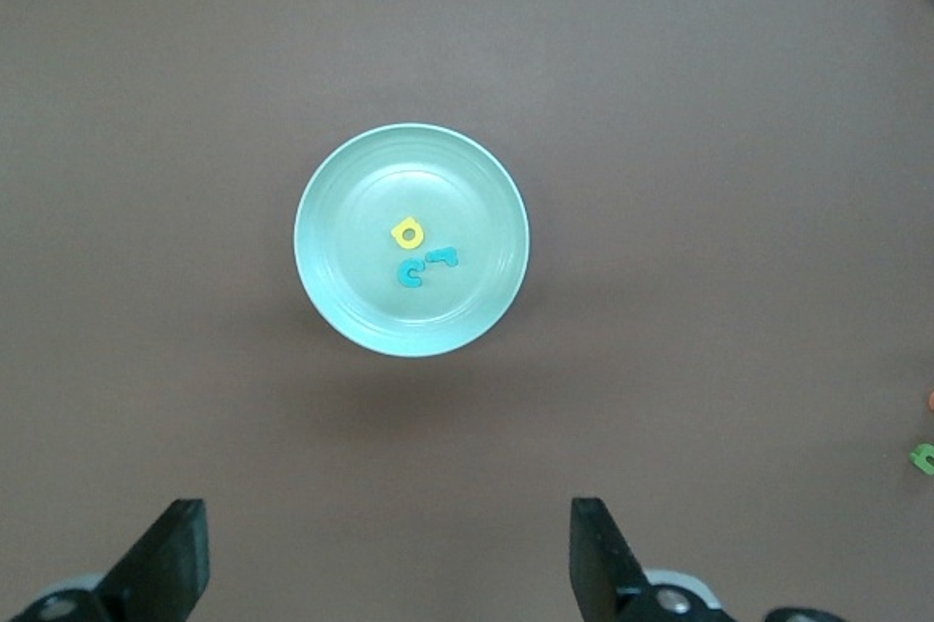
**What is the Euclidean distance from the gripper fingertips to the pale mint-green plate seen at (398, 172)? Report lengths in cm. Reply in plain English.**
Right now, the pale mint-green plate is 39.4 cm from the gripper tips.

